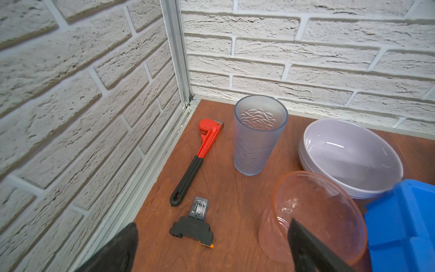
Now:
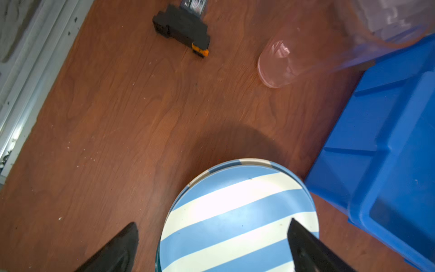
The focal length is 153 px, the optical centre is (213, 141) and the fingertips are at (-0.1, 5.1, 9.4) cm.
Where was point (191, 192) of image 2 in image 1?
out of view
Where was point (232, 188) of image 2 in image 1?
out of view
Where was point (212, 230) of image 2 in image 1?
out of view
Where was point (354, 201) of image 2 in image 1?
out of view
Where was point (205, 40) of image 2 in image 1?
[209, 236]
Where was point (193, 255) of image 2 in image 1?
out of view
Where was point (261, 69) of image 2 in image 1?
[263, 245]
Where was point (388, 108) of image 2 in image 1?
out of view
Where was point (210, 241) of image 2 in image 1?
out of view
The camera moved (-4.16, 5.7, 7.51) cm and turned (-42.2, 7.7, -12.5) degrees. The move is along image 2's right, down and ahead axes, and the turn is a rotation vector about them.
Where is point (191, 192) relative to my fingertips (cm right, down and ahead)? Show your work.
In image 1: out of view, so can't triangulate
Estimated depth ≈ 18.2 cm
Right of the camera ≈ -2.7 cm
Down from the camera ≈ 5.7 cm
From the fingertips = (right, down, depth) - fingertips = (-2.7, 5.7, 18.2) - (-0.1, 5.1, 9.4) = (-2.6, 0.6, 8.8) cm
Between the fingers? no
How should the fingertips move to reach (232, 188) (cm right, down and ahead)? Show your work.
In image 1: out of view, so can't triangulate
Estimated depth ≈ 18.9 cm
Right of the camera ≈ 2.3 cm
Down from the camera ≈ 5.5 cm
From the fingertips = (right, down, depth) - fingertips = (2.3, 5.5, 18.9) - (-0.1, 5.1, 9.4) = (2.4, 0.4, 9.5) cm
Between the fingers? no
